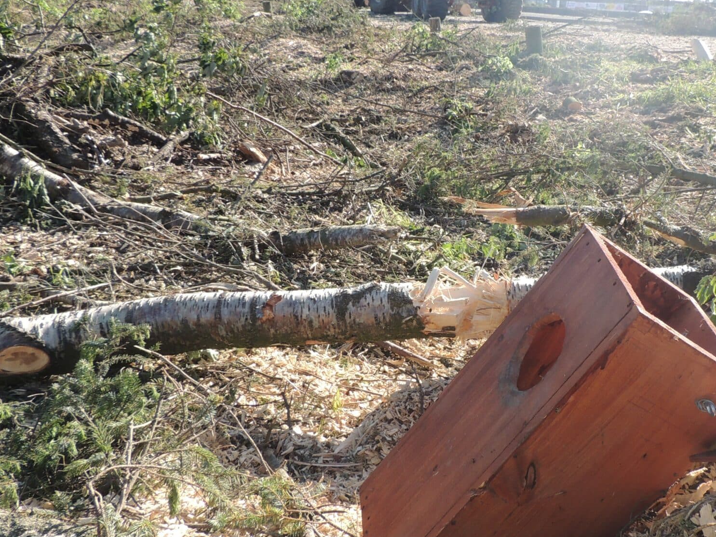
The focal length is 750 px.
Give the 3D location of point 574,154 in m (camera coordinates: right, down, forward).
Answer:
(2.10, -1.10, 7.09)

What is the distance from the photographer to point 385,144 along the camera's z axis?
798cm

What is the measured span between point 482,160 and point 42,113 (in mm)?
3892

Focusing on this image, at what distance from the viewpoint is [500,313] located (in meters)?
3.59

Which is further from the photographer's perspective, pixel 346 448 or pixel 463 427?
pixel 346 448

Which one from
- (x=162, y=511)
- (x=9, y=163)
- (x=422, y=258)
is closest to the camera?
(x=162, y=511)

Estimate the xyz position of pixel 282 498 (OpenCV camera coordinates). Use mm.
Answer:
(-290, 900, 2971)

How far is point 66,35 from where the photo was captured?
8323 mm

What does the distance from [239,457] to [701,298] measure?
2.31 metres

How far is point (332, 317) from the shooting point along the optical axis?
3.70m

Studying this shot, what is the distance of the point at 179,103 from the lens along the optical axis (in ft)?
24.5

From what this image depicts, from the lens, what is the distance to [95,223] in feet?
18.3

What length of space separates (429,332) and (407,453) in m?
1.30

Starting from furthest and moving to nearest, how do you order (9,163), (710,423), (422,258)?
(9,163), (422,258), (710,423)

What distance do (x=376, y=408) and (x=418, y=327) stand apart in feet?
1.57

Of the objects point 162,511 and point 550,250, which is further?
point 550,250

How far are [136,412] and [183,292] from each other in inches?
43.8

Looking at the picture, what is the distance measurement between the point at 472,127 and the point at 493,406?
6.90 m

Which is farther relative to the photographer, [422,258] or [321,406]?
[422,258]

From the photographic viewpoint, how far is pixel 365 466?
134 inches

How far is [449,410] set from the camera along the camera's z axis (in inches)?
92.1

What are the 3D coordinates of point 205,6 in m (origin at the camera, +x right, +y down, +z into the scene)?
(-2.74, -4.76, 14.12)

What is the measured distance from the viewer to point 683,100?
31.4 ft
